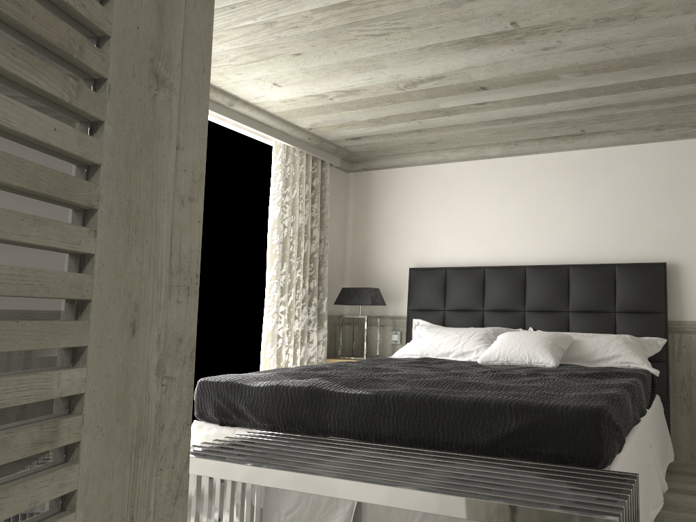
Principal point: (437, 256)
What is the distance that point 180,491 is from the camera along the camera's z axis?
42.9 inches

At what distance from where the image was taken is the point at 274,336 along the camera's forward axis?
513 cm

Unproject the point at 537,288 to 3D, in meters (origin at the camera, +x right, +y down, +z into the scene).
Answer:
(0.91, 0.29, 5.35)

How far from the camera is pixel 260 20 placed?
3353mm

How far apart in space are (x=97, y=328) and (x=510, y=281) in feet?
15.6

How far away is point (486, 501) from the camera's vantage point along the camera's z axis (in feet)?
6.19

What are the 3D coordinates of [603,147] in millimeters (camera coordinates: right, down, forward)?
(1512, -985, 5377)

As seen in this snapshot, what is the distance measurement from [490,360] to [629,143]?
2.34 meters

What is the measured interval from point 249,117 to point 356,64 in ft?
4.35

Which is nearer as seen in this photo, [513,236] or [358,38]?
[358,38]

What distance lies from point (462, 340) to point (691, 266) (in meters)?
2.02

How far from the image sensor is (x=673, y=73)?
399cm

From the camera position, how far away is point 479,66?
3.92 meters

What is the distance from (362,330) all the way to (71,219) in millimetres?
5444

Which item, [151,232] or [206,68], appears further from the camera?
[206,68]

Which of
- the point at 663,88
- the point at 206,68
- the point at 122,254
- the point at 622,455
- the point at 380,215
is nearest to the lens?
the point at 122,254

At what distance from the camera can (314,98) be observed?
4558 mm

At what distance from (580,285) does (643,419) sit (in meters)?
1.74

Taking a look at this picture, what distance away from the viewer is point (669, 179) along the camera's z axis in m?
5.12

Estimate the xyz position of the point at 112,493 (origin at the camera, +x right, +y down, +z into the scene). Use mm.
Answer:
(-494, 361, 903)

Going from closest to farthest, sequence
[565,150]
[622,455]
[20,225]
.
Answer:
1. [20,225]
2. [622,455]
3. [565,150]

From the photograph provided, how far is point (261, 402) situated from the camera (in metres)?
3.05

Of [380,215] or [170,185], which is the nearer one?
[170,185]
